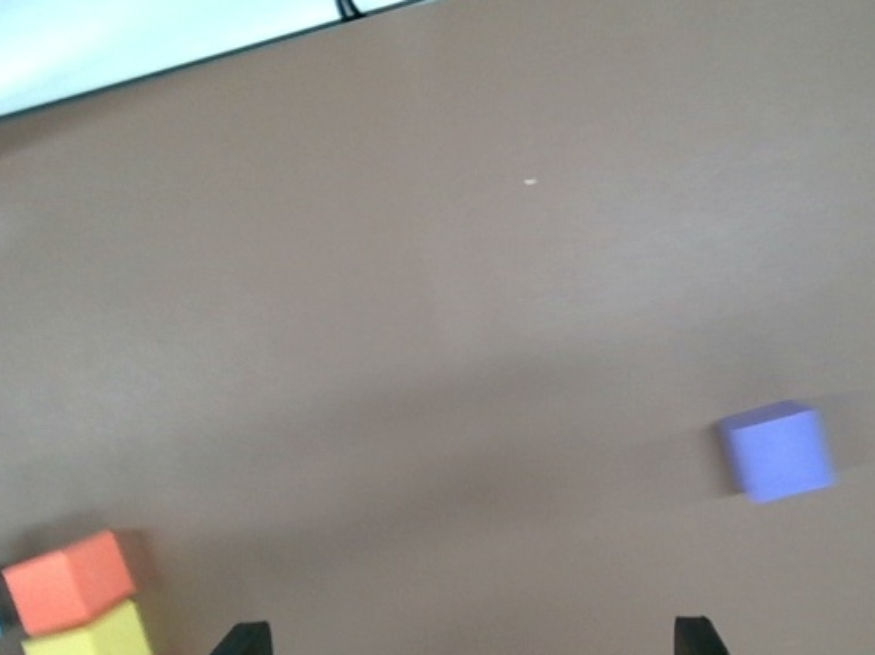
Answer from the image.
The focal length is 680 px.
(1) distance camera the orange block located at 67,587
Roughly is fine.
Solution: approximately 22 inches
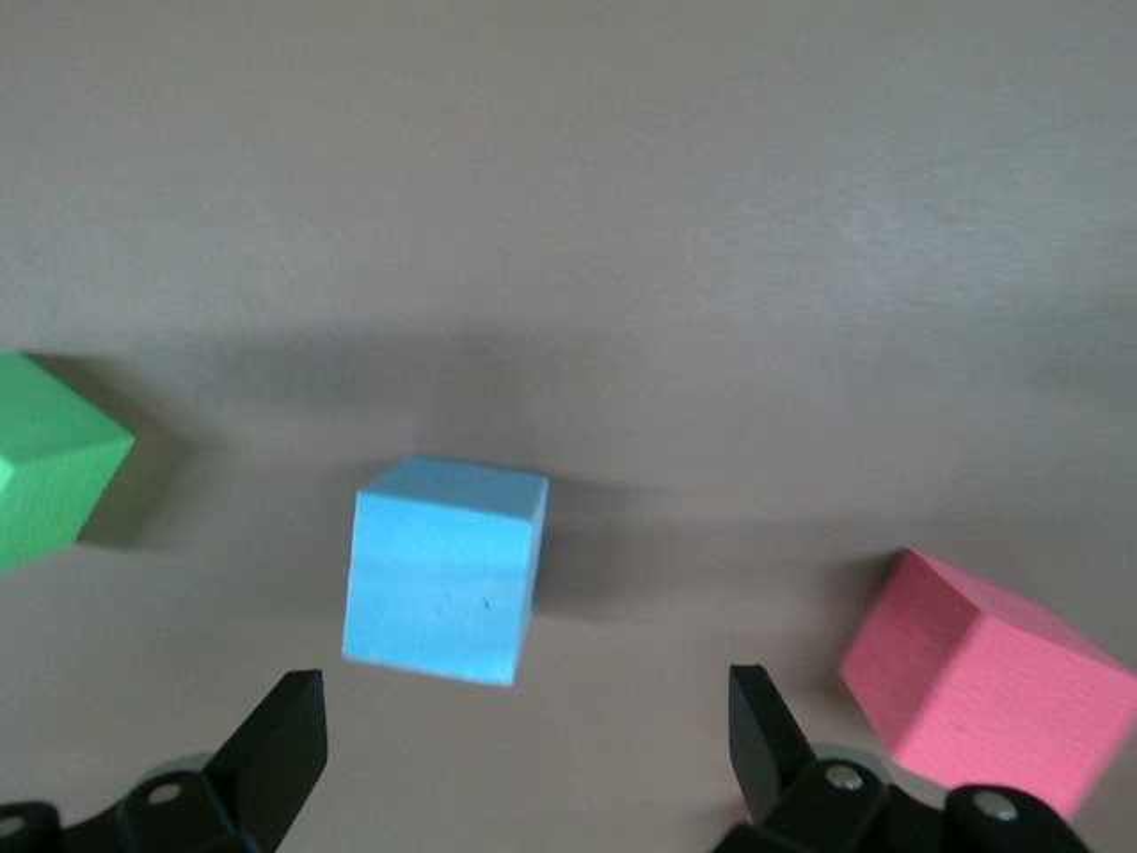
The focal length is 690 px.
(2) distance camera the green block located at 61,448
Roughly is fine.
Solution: approximately 10 inches
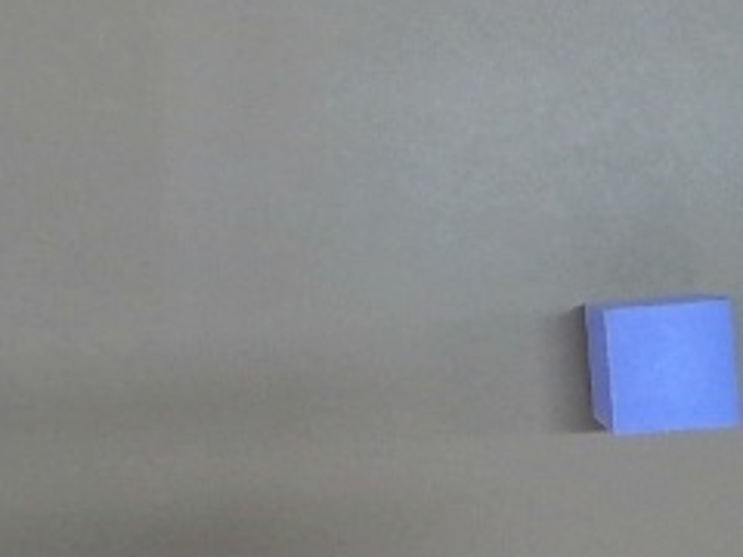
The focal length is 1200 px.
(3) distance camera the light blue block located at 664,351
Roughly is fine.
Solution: approximately 22 inches
